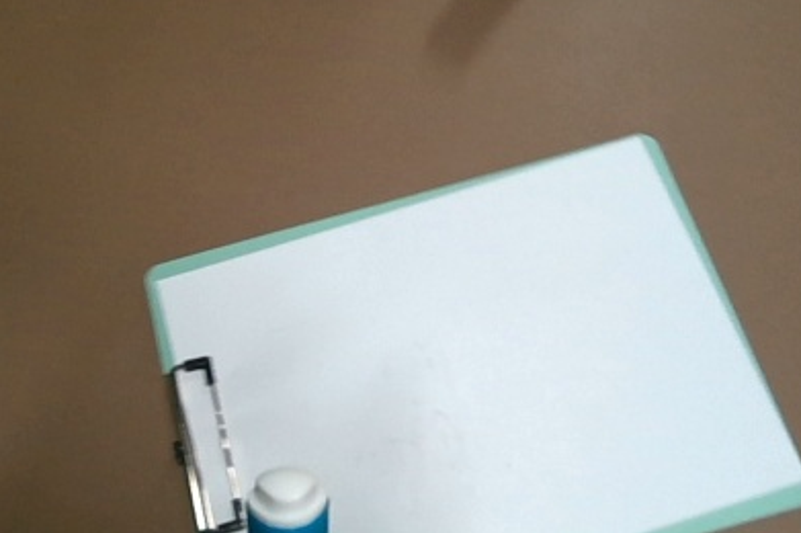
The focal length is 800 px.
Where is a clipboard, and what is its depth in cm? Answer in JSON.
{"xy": [511, 372], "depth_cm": 42.8}
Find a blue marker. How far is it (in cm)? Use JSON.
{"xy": [287, 501], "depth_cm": 14.1}
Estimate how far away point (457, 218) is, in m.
0.461
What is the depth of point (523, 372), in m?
0.428
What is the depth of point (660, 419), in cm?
41.5
